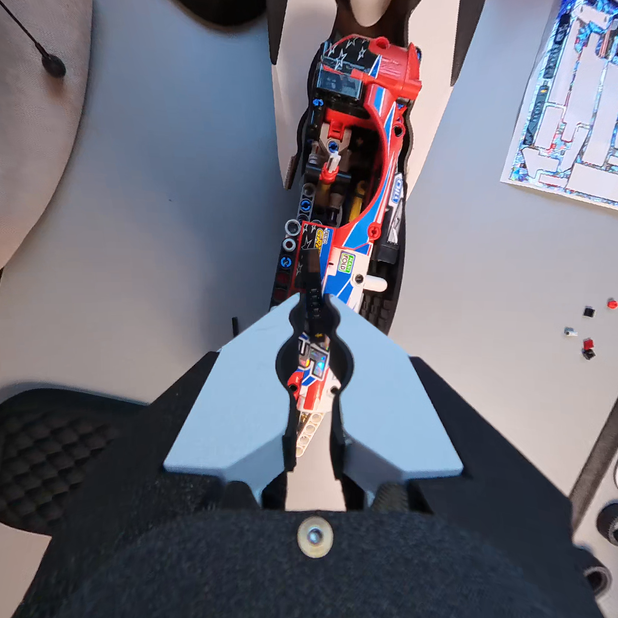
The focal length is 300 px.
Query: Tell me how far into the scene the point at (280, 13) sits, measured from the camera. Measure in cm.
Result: It's about 15.8 cm away.
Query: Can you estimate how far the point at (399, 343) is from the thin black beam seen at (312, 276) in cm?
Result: It's about 17.3 cm.
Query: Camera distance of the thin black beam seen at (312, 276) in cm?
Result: About 14.0 cm.
